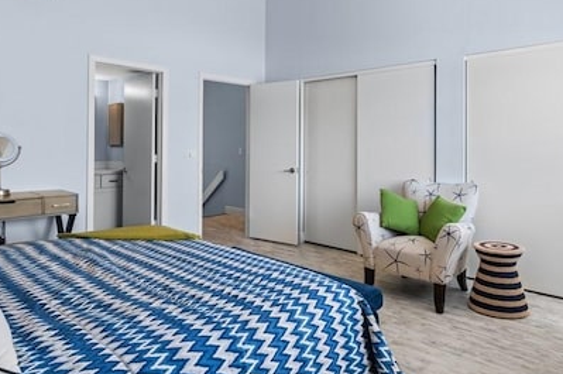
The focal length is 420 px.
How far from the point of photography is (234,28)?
15.9ft

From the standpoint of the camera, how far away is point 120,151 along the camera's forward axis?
233 inches

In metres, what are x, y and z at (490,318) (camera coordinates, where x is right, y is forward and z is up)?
(1.41, 2.86, -0.88)

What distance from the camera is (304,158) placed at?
5007 millimetres

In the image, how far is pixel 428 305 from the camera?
3089mm

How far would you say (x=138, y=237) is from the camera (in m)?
2.55

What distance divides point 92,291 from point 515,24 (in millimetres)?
3478

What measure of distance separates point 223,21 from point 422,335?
3.81 meters

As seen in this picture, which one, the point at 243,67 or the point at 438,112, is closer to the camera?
the point at 438,112

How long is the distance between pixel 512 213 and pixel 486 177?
358mm

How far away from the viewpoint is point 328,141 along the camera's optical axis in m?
4.79

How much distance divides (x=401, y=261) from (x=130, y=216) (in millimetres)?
3106

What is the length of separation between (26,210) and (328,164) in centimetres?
290

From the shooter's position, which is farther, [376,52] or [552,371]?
[376,52]

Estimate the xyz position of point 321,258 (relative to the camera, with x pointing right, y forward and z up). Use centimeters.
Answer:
(41, 438, -72)

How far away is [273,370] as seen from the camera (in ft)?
4.20

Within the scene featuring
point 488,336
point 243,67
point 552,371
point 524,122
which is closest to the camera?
point 552,371

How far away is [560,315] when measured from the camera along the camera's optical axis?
2.87 metres

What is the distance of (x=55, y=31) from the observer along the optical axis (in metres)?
3.49

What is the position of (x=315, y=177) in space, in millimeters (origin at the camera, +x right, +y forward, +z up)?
(408, 4951, 128)

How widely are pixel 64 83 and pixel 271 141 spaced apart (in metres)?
2.32

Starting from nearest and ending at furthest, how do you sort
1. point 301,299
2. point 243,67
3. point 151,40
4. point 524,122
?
point 301,299
point 524,122
point 151,40
point 243,67

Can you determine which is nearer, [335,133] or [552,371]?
[552,371]
